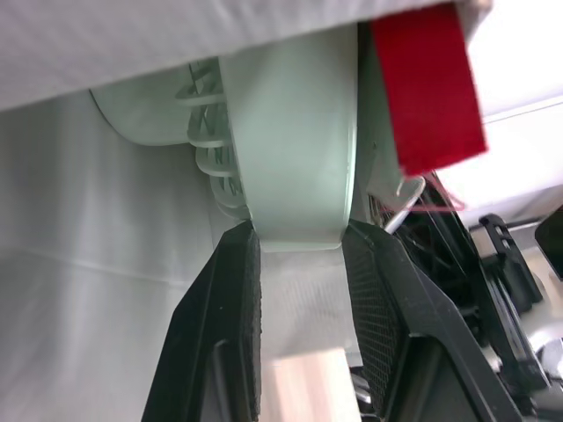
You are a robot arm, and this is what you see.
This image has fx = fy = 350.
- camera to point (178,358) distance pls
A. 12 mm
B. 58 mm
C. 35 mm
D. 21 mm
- B
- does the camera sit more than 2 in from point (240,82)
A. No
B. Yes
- B
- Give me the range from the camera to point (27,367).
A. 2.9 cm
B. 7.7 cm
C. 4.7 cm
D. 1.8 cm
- B
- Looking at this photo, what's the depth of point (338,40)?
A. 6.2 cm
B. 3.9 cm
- A
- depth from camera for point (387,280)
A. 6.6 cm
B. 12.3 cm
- A
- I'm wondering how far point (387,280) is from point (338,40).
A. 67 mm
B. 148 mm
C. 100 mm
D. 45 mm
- D
